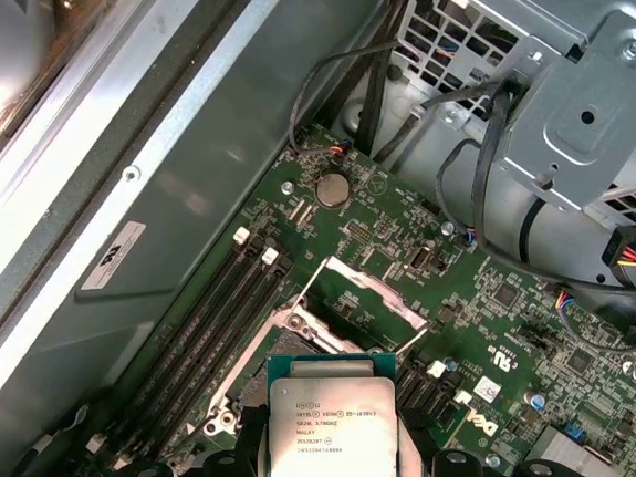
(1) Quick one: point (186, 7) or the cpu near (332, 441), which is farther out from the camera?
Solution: It's point (186, 7).
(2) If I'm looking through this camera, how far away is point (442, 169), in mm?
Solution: Roughly 269mm.
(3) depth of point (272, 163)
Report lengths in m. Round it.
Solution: 0.27m.
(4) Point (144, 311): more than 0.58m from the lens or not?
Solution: no
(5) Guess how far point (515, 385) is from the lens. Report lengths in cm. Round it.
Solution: 26cm.
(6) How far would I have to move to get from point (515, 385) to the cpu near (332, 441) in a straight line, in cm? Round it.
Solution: It comes to 17cm.
